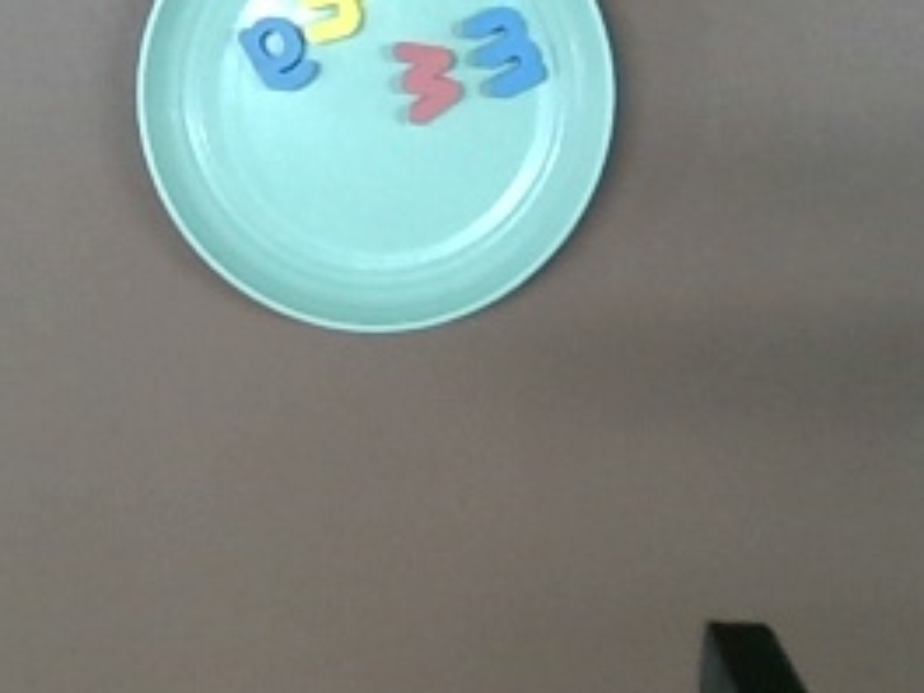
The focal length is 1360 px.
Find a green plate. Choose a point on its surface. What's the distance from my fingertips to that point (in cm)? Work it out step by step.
Where the fingertips would meet: at (303, 689), depth ≈ 16.4 cm
Green plate: at (365, 197), depth ≈ 58.9 cm
Forward = object depth - fingertip depth = 58.9 - 16.4 = 42.5 cm
Right of the fingertips ≈ 0.0 cm
Down from the fingertips ≈ -5.3 cm
Straight-line distance = √(forward² + right² + down²) = √(42.5² + 0.0² + (-5.3)²) = 42.8 cm
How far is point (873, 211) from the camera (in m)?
0.594
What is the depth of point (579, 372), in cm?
60.4
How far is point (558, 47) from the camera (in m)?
0.576
